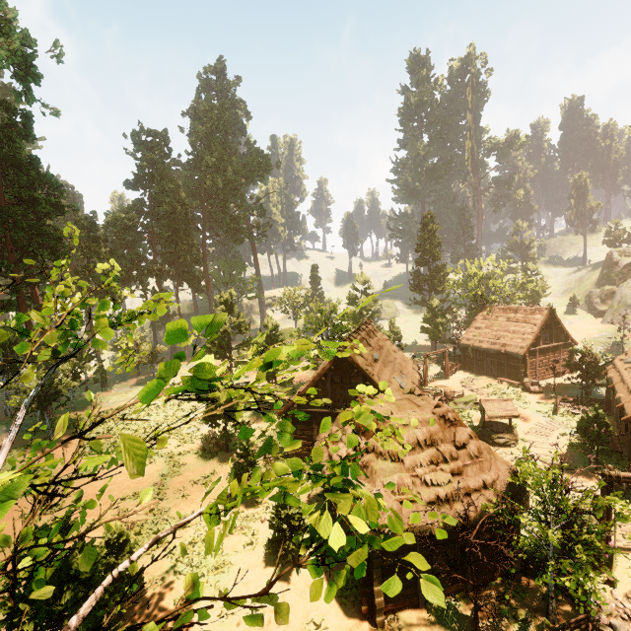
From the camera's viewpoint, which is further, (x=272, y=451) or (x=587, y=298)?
(x=587, y=298)

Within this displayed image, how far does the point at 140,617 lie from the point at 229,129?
209 ft

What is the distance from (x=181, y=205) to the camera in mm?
51469

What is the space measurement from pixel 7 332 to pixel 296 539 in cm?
697

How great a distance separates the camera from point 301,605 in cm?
1201

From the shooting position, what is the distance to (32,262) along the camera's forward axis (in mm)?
5785

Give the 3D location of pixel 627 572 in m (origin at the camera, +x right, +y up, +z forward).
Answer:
(12.15, -10.00, 12.28)

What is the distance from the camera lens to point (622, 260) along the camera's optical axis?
54.4 m

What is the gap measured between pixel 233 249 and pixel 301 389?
54.8 m

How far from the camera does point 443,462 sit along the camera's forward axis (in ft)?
39.4

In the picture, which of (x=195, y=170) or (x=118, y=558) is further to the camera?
(x=195, y=170)

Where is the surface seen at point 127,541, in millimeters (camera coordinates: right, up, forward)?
(-7283, -8774, 12234)

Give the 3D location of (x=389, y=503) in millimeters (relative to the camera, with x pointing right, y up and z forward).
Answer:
(2540, -6409, 10766)

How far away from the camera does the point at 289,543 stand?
13.4 meters

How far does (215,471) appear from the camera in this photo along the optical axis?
2130 centimetres

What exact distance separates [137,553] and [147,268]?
47590 mm

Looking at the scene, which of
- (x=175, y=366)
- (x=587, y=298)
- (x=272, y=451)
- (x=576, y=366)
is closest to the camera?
(x=175, y=366)

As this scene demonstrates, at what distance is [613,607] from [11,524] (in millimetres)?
27570

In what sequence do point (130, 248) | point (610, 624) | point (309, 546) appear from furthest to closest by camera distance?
point (130, 248) > point (610, 624) > point (309, 546)

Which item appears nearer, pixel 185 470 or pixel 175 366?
pixel 175 366

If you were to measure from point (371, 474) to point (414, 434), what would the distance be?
2287mm

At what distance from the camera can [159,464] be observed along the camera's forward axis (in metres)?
22.5

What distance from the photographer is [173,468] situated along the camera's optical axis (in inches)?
860
